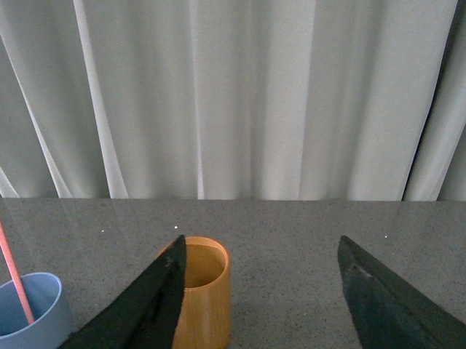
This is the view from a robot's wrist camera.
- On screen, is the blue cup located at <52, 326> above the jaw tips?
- No.
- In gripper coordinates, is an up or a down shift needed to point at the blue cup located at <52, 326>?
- Go down.
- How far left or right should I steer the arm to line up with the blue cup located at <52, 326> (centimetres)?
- Close to 19 centimetres to the left.
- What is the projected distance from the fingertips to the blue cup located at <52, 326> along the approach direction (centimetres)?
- Around 10 centimetres to go.
